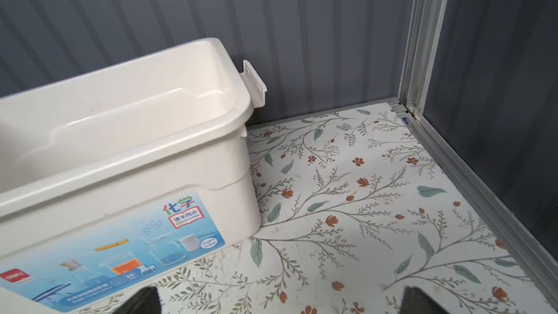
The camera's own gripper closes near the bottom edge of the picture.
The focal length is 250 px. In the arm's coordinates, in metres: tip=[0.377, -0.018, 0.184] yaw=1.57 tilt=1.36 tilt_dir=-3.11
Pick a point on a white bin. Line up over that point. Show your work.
White bin: at (92, 173)
Going straight down, the gripper lands: below the picture
Gap right in the picture ≈ -0.127 m
Gap up in the picture ≈ 0.087 m
Picture right, in the arm's axes = (cos(yaw), sin(yaw)) = (cos(1.57), sin(1.57)) = (0.001, 1.000)
Picture up, in the arm's axes = (-sin(yaw), cos(yaw)) = (-1.000, 0.001)
Move = gap right · picture right + gap up · picture up = -0.127 · (0.001, 1.000) + 0.087 · (-1.000, 0.001) = (-0.087, -0.127) m
Target = tip + move = (0.377, -0.018) + (-0.087, -0.127) = (0.290, -0.145) m
Distance to move = √((-0.087)² + (-0.127)²) = 0.154 m
Lined up before moving (within 0.02 m)? 0.154 ≥ 0.02, so no
